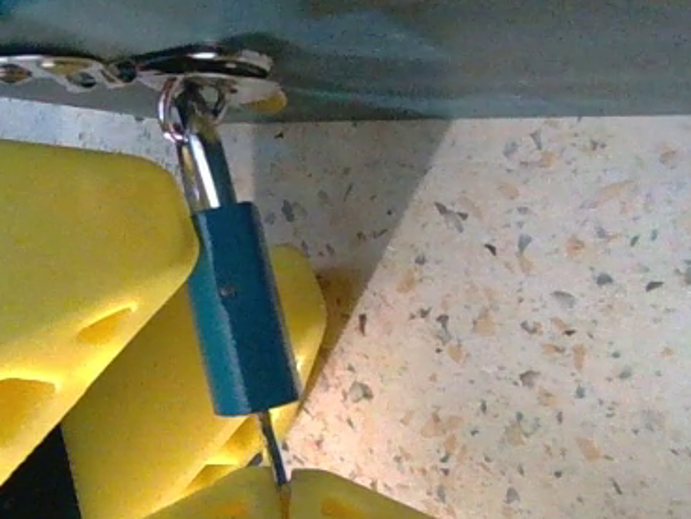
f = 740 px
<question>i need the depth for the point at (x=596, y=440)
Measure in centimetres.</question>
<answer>The point at (x=596, y=440) is at a depth of 9.8 cm.</answer>
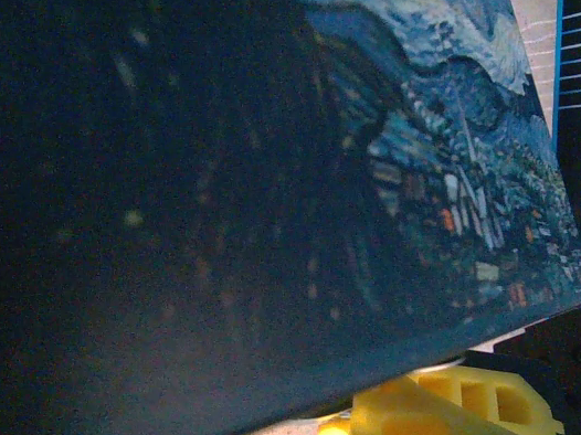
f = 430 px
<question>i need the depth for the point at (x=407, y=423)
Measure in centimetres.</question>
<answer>The point at (x=407, y=423) is at a depth of 6.7 cm.</answer>
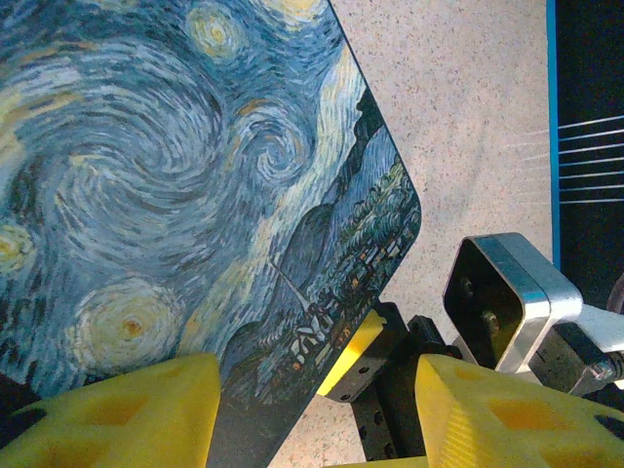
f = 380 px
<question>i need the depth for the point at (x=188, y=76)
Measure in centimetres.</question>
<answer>The point at (x=188, y=76) is at a depth of 9.3 cm.</answer>
